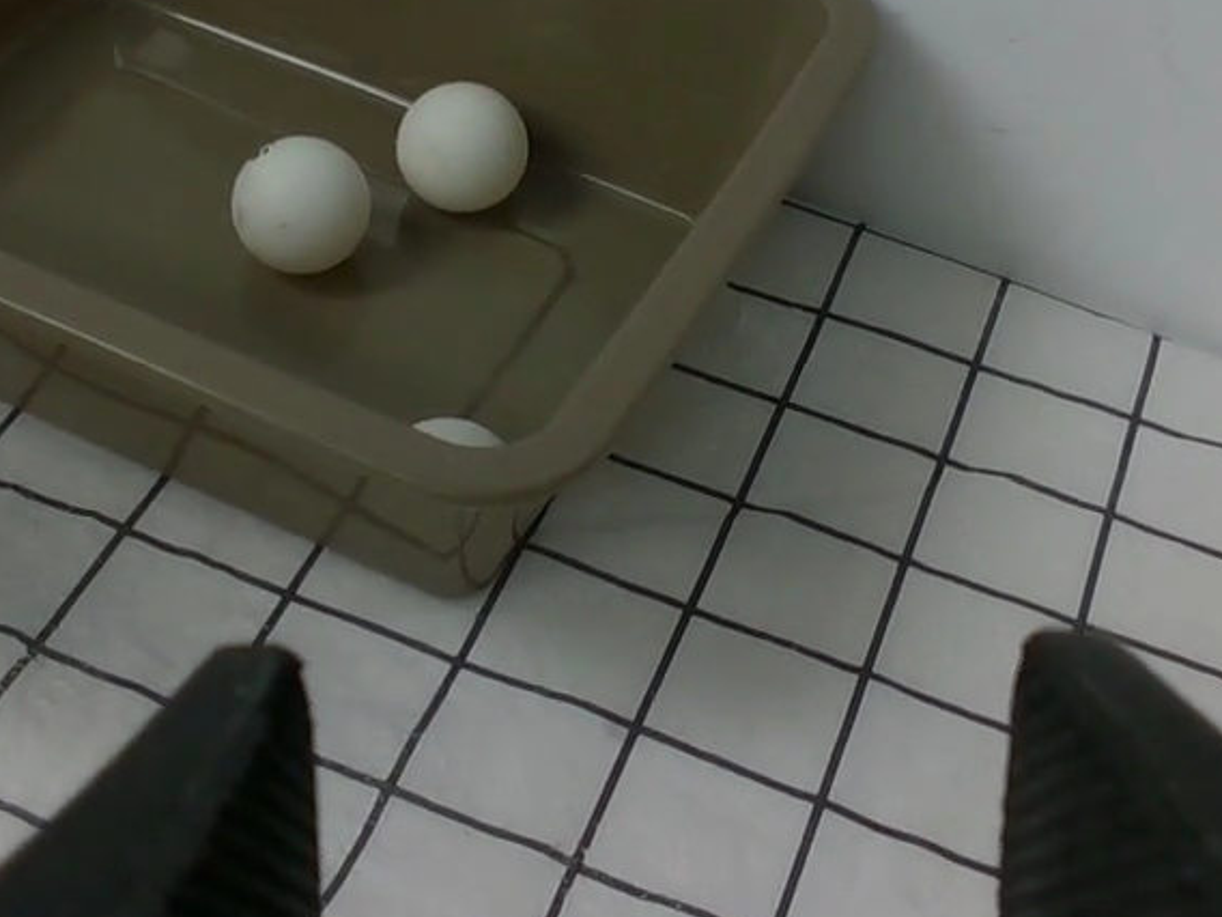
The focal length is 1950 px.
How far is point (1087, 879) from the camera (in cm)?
10.1
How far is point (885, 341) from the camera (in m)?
0.578
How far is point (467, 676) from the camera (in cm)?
48.2
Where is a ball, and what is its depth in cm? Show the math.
Position in the image: (461, 128)
Endpoints: (396, 147), (528, 147)
Size in pixels = 528 - 396 = 132 px
Real size: about 3.9 cm
Depth = focal length * real size / size in pixels = 1950 * 3.9 / 132 = 57.6 cm
